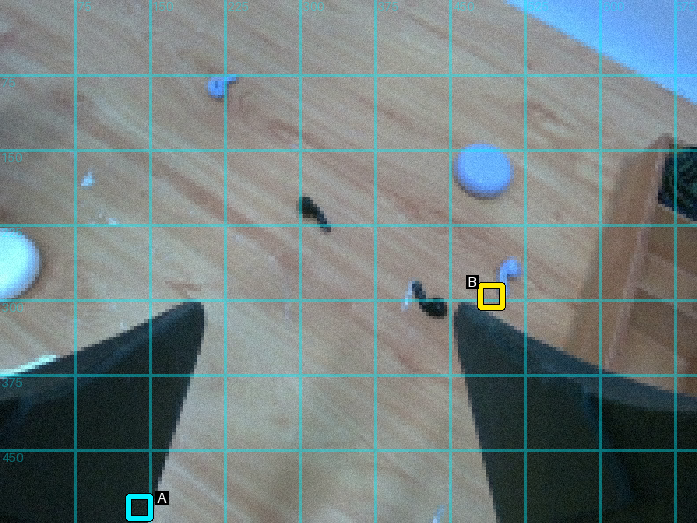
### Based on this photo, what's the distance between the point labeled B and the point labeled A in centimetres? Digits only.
27.6

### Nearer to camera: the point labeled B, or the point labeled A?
point labeled A

